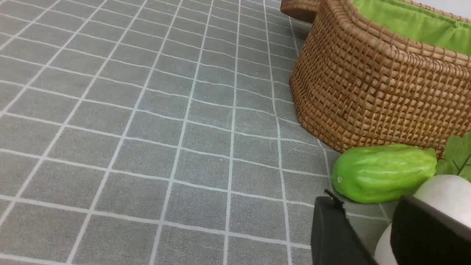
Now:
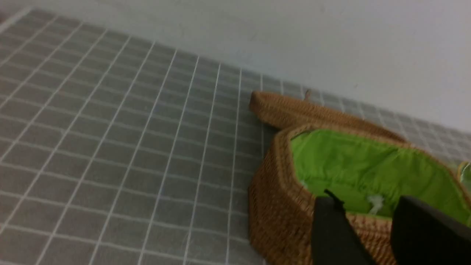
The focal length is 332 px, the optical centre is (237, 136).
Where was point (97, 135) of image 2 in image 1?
[120, 26]
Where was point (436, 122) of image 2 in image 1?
hidden
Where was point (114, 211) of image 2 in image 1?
[149, 86]
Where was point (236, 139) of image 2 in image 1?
[268, 43]
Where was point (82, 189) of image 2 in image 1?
[110, 65]
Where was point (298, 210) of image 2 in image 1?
[367, 47]
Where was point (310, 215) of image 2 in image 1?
[381, 49]
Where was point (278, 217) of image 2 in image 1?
[339, 72]
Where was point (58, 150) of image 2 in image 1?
[79, 33]
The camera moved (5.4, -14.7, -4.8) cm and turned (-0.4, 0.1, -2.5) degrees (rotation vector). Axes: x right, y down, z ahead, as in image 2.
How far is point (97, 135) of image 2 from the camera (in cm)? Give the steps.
Match in image 1: (120, 26)
Lens distortion: small
With the camera's turn undone = (120, 26) rotated by (0.4, -0.1, 2.5) degrees = (124, 18)
Parallax in y = 18 - 135 = -117 px
Pixels from centre = 18 - 136 = -118 px
Depth = (focal length × move down - pixels from centre × move ahead) / parallax = (332 × (-14.7) - (-118) × (-4.8)) / (-117) = (-4880.4 - 566.4) / (-117) = -5446.8 / (-117) = 46.6 cm
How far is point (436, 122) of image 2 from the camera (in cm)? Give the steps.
Match in image 1: hidden, so can't triangulate
Estimated depth ≈ 82.0 cm
